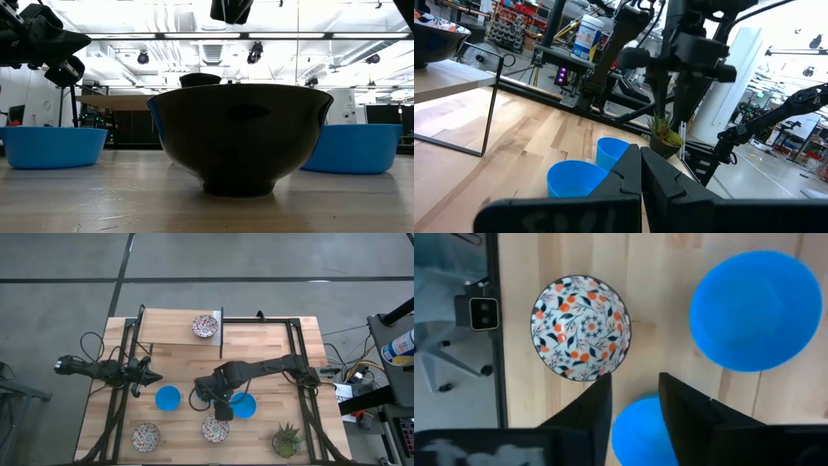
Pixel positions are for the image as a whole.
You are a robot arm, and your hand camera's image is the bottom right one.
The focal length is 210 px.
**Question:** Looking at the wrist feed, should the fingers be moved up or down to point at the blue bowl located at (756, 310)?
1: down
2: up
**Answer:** 2: up

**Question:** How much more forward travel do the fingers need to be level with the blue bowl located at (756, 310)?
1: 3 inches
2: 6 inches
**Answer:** 2: 6 inches

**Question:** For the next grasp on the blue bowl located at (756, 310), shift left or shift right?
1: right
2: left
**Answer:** 1: right

